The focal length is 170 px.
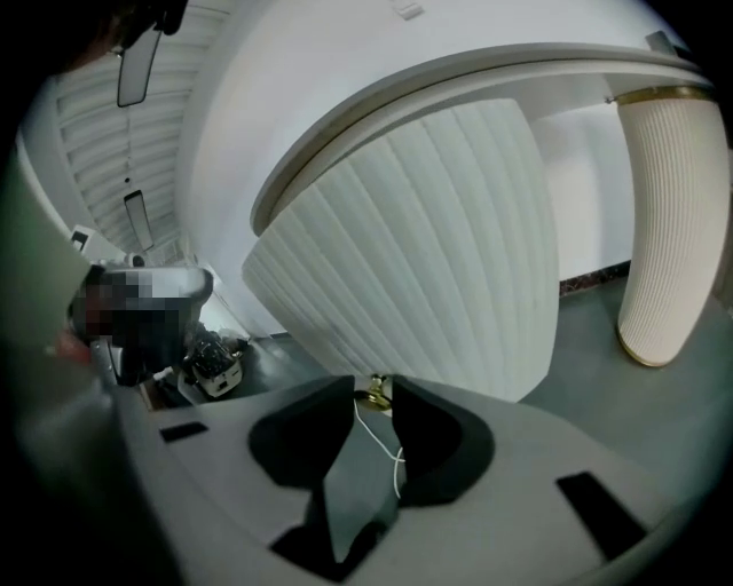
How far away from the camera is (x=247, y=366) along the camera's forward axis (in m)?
1.891

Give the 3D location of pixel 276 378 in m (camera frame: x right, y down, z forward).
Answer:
(-0.879, 0.834, 1.413)

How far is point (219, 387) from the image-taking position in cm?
144.0

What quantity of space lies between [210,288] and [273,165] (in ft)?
3.331

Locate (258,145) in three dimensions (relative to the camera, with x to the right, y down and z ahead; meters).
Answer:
(-0.633, -0.821, 0.707)

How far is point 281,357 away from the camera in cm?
163.2

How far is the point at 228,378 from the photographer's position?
1.607 metres

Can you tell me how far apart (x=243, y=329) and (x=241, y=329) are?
0.134 feet

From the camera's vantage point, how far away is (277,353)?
1748 mm

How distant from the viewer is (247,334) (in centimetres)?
259.8

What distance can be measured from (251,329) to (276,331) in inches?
31.78

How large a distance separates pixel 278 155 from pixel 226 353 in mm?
2566

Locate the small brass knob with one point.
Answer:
(373, 396)

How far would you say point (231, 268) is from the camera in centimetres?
155.6

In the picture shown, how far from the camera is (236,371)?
1.768m
